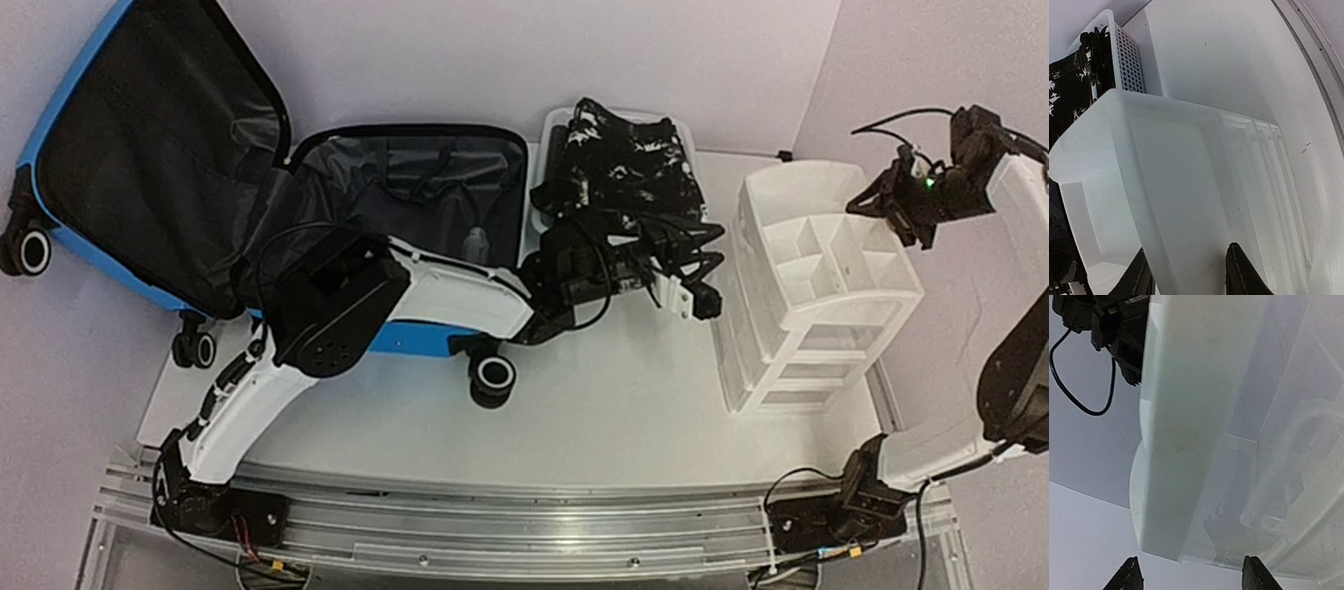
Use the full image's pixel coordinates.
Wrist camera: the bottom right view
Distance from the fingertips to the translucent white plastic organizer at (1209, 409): 6.2 cm.
